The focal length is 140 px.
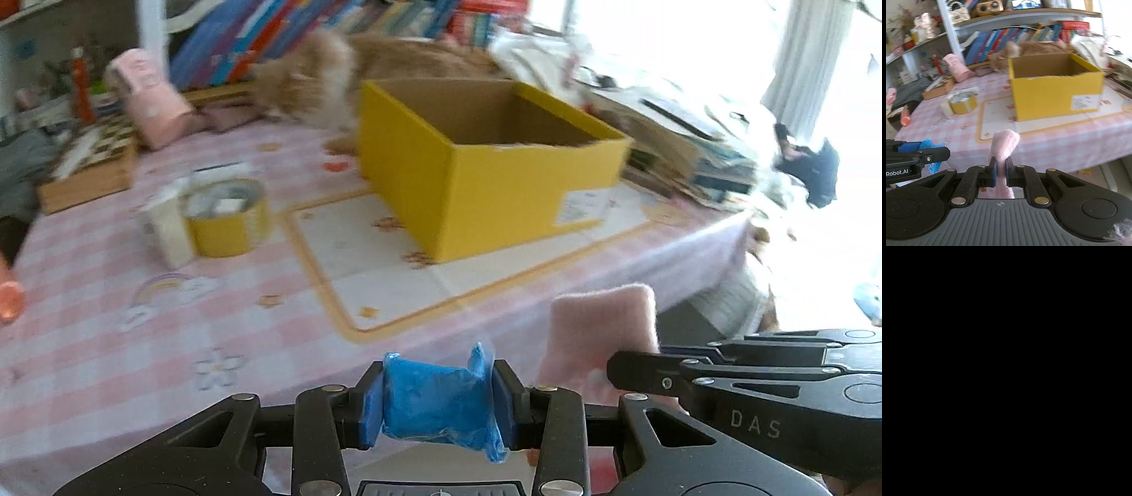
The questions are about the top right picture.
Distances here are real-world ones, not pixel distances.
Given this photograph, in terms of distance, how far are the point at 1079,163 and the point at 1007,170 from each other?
0.35 meters

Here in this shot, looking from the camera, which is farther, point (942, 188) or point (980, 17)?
point (980, 17)

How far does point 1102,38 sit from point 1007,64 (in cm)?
61.9

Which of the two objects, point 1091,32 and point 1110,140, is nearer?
point 1110,140

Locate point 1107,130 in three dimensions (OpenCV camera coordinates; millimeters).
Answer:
(255, 19, 297)

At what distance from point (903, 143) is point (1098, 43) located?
0.89 metres

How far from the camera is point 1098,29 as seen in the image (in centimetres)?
66.7

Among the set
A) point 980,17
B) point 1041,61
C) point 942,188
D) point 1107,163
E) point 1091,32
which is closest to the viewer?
point 942,188

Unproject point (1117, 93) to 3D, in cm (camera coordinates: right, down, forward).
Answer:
(40.3, -10.8, 39.9)

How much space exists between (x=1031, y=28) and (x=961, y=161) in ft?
2.64

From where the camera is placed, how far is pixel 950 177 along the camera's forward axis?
7.5cm

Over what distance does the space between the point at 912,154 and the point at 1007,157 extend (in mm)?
93

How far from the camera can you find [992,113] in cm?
42.0

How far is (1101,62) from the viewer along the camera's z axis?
1.714 ft

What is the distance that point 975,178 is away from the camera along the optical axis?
0.08 m

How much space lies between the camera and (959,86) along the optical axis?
0.67 meters

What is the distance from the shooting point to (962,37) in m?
0.86

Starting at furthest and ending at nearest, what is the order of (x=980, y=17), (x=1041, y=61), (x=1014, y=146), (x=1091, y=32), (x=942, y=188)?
(x=1091, y=32), (x=980, y=17), (x=1041, y=61), (x=1014, y=146), (x=942, y=188)

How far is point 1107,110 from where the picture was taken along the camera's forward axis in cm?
34.2

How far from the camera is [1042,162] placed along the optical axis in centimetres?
35.1

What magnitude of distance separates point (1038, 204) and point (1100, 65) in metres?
0.69

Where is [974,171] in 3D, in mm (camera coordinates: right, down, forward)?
(-22, 31, 86)
